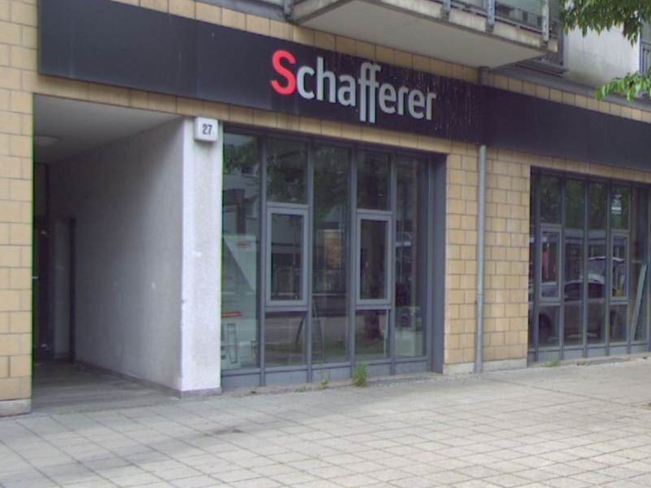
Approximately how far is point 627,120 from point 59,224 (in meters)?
9.23

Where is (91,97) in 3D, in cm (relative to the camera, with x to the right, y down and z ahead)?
(-228, -139, 849)

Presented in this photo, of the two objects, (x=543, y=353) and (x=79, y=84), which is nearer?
(x=79, y=84)

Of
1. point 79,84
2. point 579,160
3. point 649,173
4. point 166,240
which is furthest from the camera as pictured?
point 649,173

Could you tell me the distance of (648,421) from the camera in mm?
7482

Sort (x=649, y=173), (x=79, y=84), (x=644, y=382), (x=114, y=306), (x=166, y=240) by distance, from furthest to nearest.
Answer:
(x=649, y=173)
(x=114, y=306)
(x=644, y=382)
(x=166, y=240)
(x=79, y=84)

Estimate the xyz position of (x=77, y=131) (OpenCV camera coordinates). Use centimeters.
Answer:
(-298, -131, 1047)

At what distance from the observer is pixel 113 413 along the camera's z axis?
8.12 m

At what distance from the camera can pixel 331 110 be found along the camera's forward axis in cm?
981

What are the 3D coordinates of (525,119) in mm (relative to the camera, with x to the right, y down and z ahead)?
(2945, -1758, 11604)

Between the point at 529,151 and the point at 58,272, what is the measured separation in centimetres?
751

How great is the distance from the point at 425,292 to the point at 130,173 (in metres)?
4.19

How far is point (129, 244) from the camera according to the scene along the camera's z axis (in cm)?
1043

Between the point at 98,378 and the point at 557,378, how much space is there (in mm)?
5879

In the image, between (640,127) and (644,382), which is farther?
(640,127)

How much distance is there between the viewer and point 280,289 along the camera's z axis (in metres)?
12.2

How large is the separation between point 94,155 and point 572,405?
7176 mm

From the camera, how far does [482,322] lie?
1115 cm

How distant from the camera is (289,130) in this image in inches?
393

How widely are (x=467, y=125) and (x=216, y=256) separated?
399cm

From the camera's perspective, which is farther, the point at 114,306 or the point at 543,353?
the point at 543,353

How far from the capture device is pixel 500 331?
11.5m

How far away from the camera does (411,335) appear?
1347 centimetres
